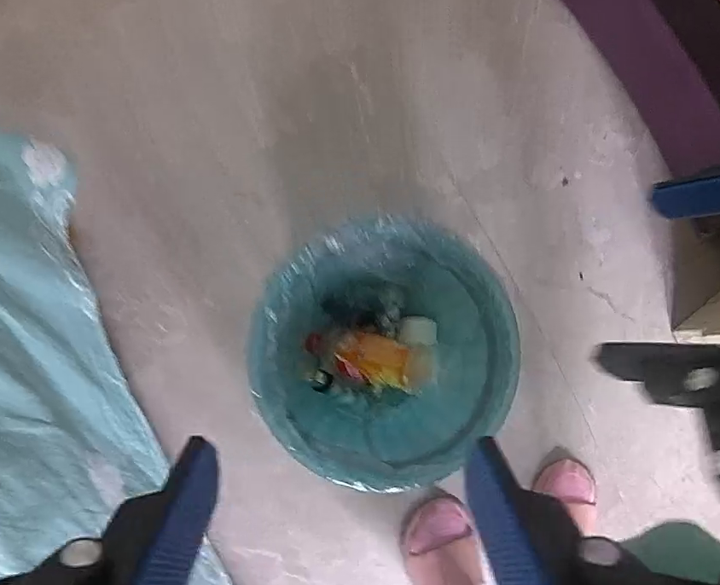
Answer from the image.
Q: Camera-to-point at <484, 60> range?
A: roughly 0.525 metres
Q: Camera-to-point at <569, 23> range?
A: roughly 0.551 metres
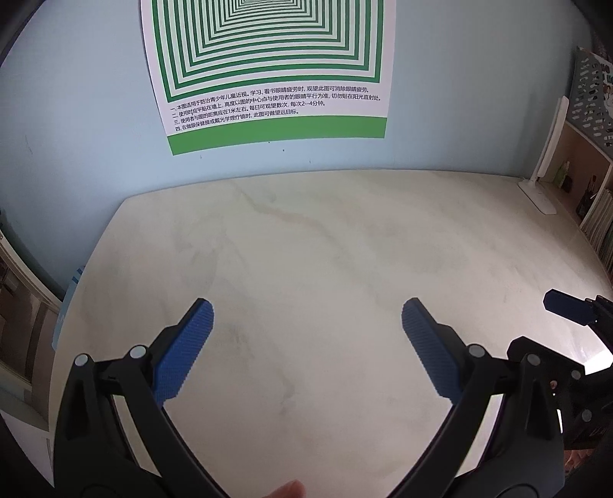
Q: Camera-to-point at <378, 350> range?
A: roughly 0.214 metres
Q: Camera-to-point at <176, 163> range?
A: roughly 0.451 metres
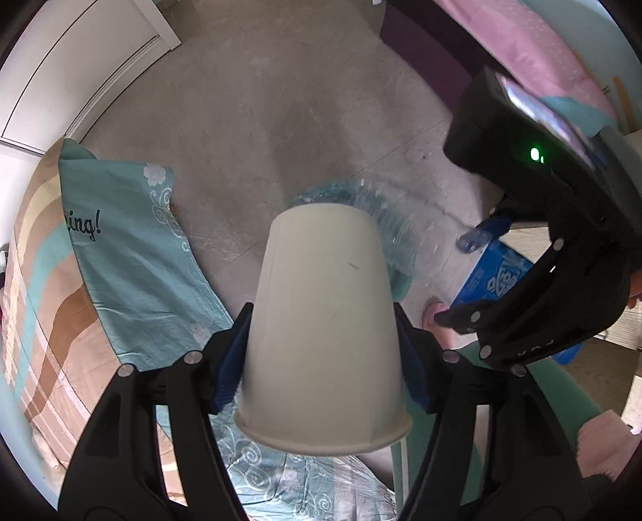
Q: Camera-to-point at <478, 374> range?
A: roughly 0.068 metres
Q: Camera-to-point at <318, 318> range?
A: roughly 0.087 metres
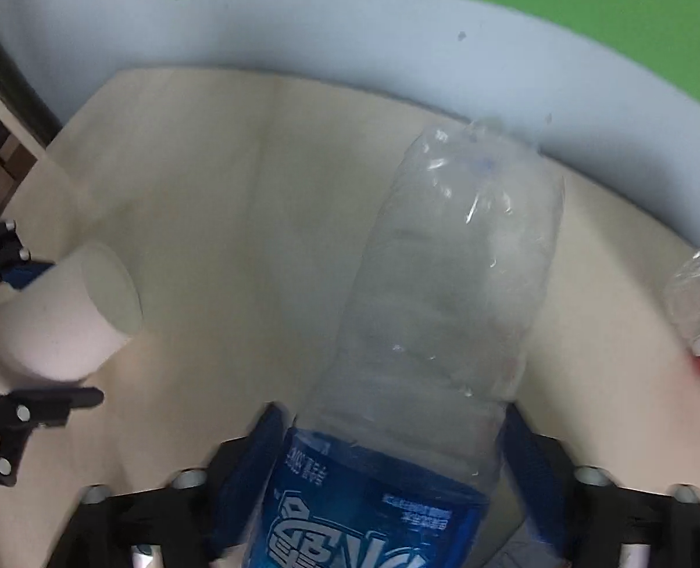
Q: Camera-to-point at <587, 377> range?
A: roughly 0.118 metres
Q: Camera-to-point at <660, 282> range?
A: roughly 0.126 metres
